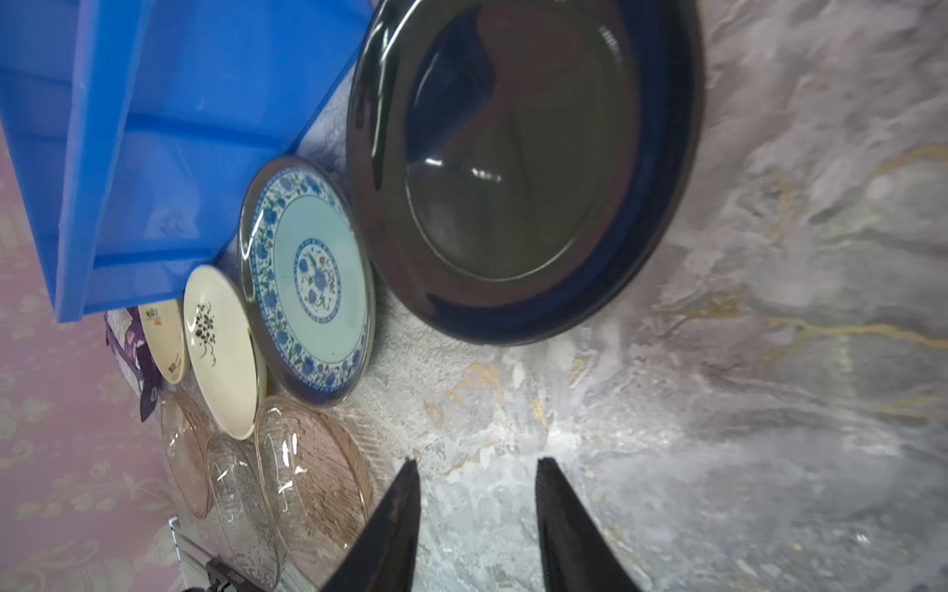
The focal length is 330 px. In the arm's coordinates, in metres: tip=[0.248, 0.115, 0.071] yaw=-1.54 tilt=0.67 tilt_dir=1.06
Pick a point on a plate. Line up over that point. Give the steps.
Plate: pixel (304, 264)
Going straight down, the gripper lands at: (552, 394)
Gap right in the image ~ -0.181 m
Gap up in the image ~ 0.048 m
Image right, in the arm's axes = (cos(yaw), sin(yaw)) = (cos(-1.54), sin(-1.54)) = (0.031, -1.000)
Image up, in the arm's axes = (-sin(yaw), cos(yaw)) = (1.000, 0.031)
Move = gap right * image right + gap up * image up = -0.181 * (0.031, -1.000) + 0.048 * (1.000, 0.031) = (0.042, 0.182) m
New position = tip + move = (0.248, 0.115) + (0.042, 0.182) = (0.290, 0.297) m
Length of the move = sqrt(0.042**2 + 0.182**2) = 0.187 m
Lined up to begin with (within 0.02 m)? 0.187 >= 0.02, so no
